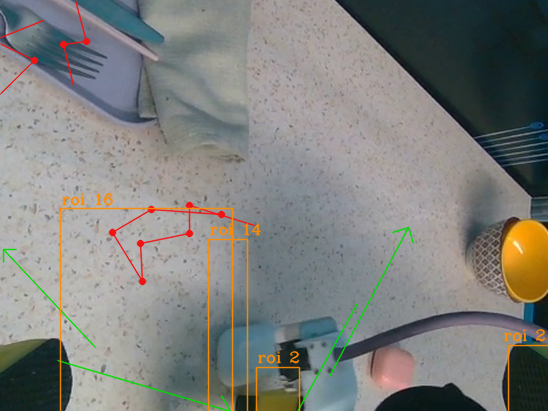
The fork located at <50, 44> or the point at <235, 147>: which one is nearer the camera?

fork located at <50, 44>

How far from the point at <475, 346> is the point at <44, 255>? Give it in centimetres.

59.5

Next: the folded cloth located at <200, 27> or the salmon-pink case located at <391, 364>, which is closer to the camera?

folded cloth

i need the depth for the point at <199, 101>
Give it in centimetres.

32.6

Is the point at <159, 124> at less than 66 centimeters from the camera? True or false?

True

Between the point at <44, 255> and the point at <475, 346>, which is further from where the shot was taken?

point at <475, 346>

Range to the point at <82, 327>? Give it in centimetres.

29.1

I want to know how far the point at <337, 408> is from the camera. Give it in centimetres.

27.3

